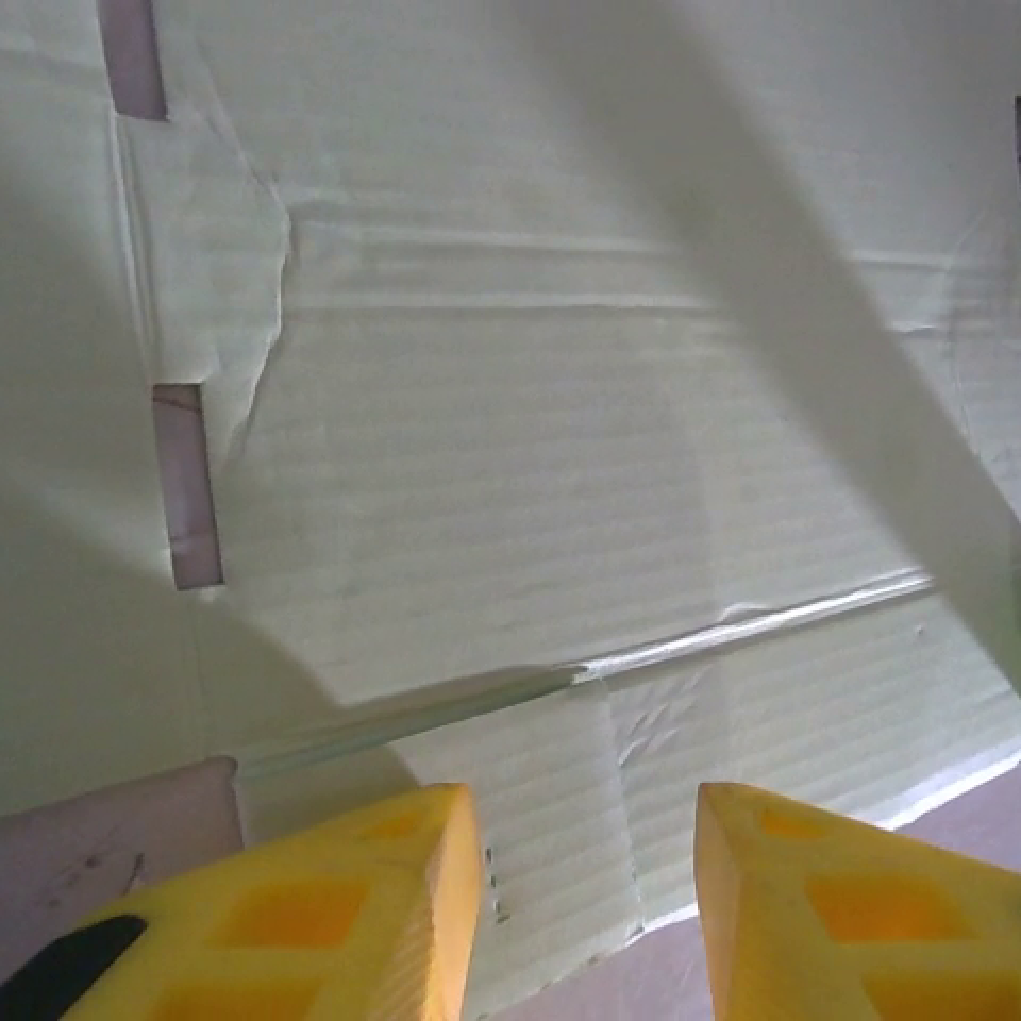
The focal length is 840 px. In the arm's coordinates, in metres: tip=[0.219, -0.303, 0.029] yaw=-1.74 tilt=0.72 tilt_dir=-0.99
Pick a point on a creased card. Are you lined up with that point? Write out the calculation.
Creased card: at (588, 381)
Where the gripper would land, going straight down: (533, 802)
Error right in the image ≈ 0.007 m
Error up in the image ≈ 0.052 m
Image right, in the arm's axes = (cos(yaw), sin(yaw)) = (cos(-1.74), sin(-1.74)) = (-0.168, -0.986)
Image up, in the arm's axes = (-sin(yaw), cos(yaw)) = (0.986, -0.168)
Move = error right × image right + error up × image up = 0.007 × (-0.168, -0.986) + 0.052 × (0.986, -0.168) = (0.050, -0.016) m
Goal = tip + move = (0.219, -0.303) + (0.050, -0.016) = (0.269, -0.319) m
Length of the move = √(0.050² + (-0.016)²) = 0.052 m
Lined up (within 0.02 m)? 0.052 ≥ 0.02, so no
